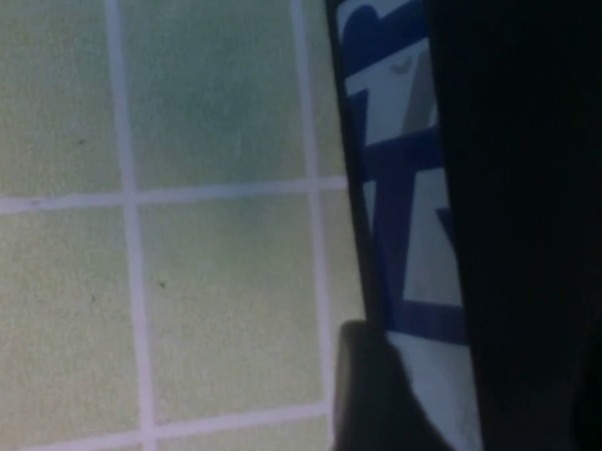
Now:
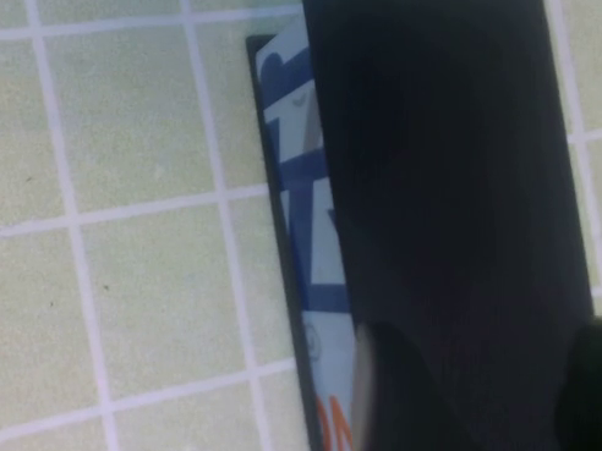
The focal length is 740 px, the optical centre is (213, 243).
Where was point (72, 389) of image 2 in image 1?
[109, 407]
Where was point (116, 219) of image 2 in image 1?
[182, 201]
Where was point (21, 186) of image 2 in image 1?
[69, 149]
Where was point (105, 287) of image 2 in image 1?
[161, 285]
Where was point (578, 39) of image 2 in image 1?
out of view
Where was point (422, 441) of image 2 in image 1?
on the gripper
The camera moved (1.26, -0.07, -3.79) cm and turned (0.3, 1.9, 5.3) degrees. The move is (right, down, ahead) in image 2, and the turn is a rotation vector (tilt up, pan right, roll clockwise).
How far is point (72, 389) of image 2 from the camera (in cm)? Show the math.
Same point in image 1: (109, 407)
Lens distortion: small
Without the rotation = (109, 407) rotated by (-0.3, -1.9, -5.3) degrees = (100, 422)
Shift in y = 422 - 389 = 33 px
Pixels from centre = 422 - 243 = 179 px
Depth = (focal length * move down - pixels from centre * move ahead) / shift = (740 * (-0.07) - 179 * (-3.79)) / 33 = (-51.8 - (-678.41)) / 33 = 626.61 / 33 = 19.0 cm
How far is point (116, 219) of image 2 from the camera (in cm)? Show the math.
Same point in image 1: (182, 201)
Lens distortion: small
Without the rotation = (182, 201) rotated by (-0.3, -1.9, -5.3) degrees = (154, 209)
Shift in x = 154 - 116 = 38 px
Pixels from centre = 154 - 213 = -59 px
Depth = (focal length * move right - pixels from centre * move ahead) / shift = (740 * 1.26 - (-59) * (-3.79)) / 38 = (932.4 - 223.61) / 38 = 708.79 / 38 = 18.7 cm
